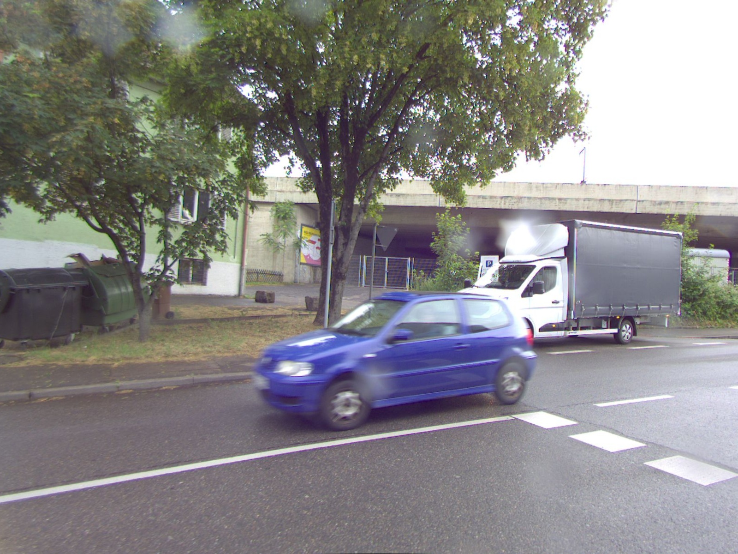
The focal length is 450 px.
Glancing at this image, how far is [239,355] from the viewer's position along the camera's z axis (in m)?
8.67

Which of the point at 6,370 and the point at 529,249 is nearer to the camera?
the point at 6,370

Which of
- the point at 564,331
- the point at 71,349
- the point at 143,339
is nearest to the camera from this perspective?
the point at 71,349

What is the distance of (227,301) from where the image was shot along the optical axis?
15097 millimetres

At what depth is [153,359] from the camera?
8.09 m

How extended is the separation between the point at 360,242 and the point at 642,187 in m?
22.2

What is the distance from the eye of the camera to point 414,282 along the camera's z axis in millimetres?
23463

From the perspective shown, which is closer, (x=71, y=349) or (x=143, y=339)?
(x=71, y=349)

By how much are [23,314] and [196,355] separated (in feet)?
9.89

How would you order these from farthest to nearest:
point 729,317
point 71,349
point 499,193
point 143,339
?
point 499,193 > point 729,317 > point 143,339 > point 71,349

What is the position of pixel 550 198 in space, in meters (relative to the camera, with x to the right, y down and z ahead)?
(11.97, -4.93, 29.53)

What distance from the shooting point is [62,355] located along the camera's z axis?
315 inches

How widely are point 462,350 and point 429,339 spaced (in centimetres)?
46

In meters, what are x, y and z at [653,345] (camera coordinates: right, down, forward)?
(7.46, 1.72, 11.69)

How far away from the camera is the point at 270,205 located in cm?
3198

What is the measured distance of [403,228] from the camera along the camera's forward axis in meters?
38.0

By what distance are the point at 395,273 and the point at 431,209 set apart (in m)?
15.0

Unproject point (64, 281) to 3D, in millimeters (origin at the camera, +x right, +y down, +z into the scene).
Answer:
(-5715, 82, 8692)

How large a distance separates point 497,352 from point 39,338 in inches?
348

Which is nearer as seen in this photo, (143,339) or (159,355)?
(159,355)

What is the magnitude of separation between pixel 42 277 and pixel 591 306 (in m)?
12.5

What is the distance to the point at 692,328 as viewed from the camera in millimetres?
16267

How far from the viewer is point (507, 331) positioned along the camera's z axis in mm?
5893
